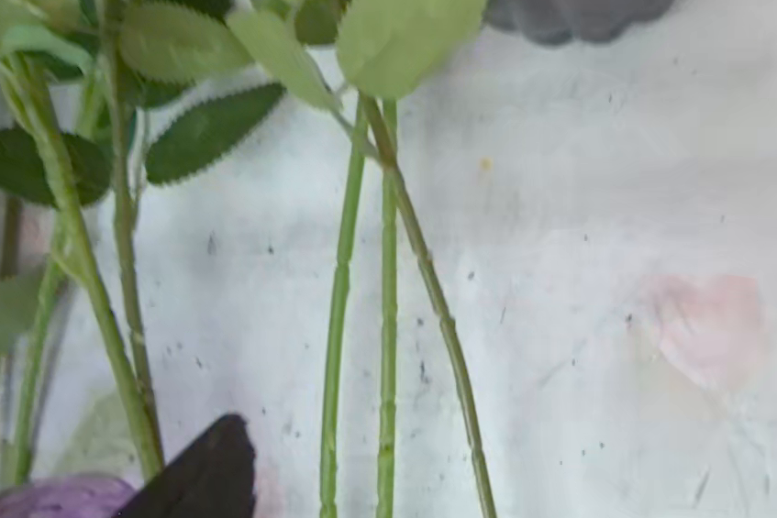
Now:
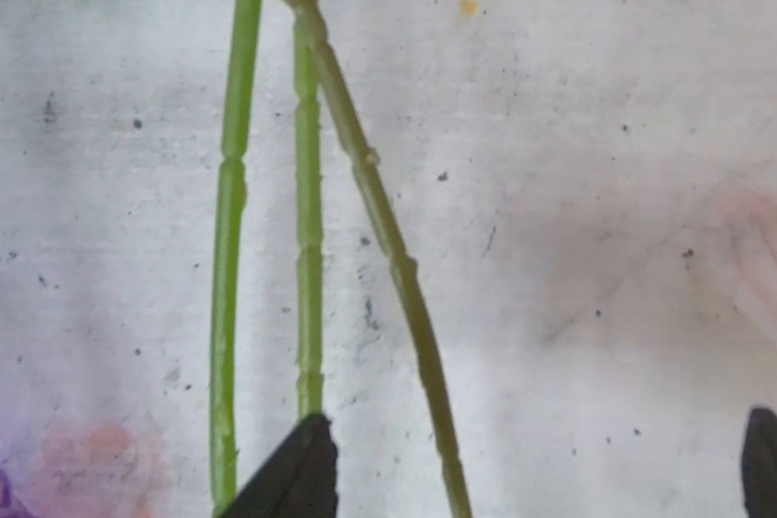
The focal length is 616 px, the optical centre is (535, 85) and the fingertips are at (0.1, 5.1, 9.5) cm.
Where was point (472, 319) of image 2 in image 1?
[490, 371]
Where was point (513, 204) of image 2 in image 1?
[516, 291]
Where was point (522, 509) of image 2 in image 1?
[528, 508]
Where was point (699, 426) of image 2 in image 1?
[642, 438]
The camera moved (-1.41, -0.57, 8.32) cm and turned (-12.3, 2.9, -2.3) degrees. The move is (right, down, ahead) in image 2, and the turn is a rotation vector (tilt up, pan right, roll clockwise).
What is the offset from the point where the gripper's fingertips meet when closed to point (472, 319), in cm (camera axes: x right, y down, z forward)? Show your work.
Same point in image 1: (490, 371)
Lens distortion: small, but non-square pixels can throw off triangulation
Estimated depth ≈ 13.8 cm
Right of the camera ≈ -1.4 cm
Down from the camera ≈ 4.9 cm
Offset = (right, down, depth) − fingertips = (-1.4, 4.9, 13.8) − (0.1, 5.1, 9.5) = (-1.5, -0.2, 4.3) cm
Is that point where the fingertips would close? no
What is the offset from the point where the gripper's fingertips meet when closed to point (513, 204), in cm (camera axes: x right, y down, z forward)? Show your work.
Same point in image 1: (516, 291)
Lens distortion: small, but non-square pixels can throw off triangulation
Estimated depth ≈ 13.8 cm
Right of the camera ≈ -0.5 cm
Down from the camera ≈ 2.5 cm
Offset = (right, down, depth) − fingertips = (-0.5, 2.5, 13.8) − (0.1, 5.1, 9.5) = (-0.6, -2.6, 4.3) cm
Is that point where the fingertips would close? no
